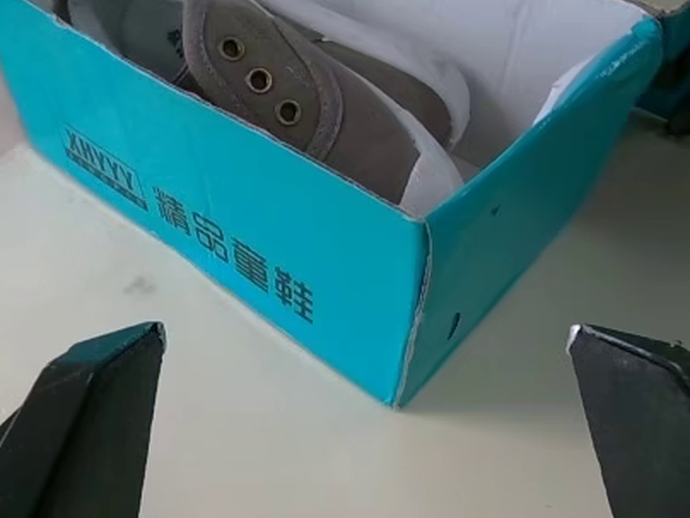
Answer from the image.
Q: Less than 0.3 m from the camera: is that where point (118,82) is?
A: yes
Q: Please report the distance between the lens and point (397,255). Give it in meters. Tell me briefly.
A: 0.169 m from the camera.
Q: Say the depth of the shoes at (279,74). Give it in meters. Tell me briefly.
A: I'd say 0.220 m.
Q: Does the camera see point (52,373) at a greater distance than point (4,158)?
A: no
Q: how far away is point (46,453) from the camera in this shot
Give it in meters. Tell me briefly.
A: Around 0.063 m.
Q: For this image, determine the depth of point (216,52). Give it in meters. Tell me briefly.
A: Estimated at 0.217 m.
Q: Is the camera more than 0.1 m away from point (361,11)?
A: yes
Q: What's the distance between the shoes at (279,74) and point (397,255) (meters)? Tell me briefly.
A: That's roughly 0.084 m.
